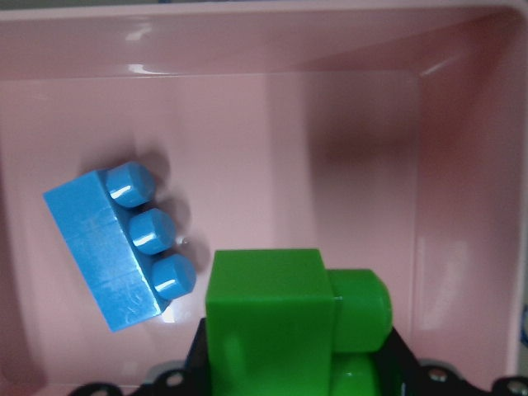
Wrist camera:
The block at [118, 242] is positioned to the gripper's left.
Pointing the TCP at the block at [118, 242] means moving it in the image up.
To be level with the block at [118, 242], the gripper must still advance 7.7 cm.
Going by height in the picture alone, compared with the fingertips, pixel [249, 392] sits lower.
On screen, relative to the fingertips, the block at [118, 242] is higher.
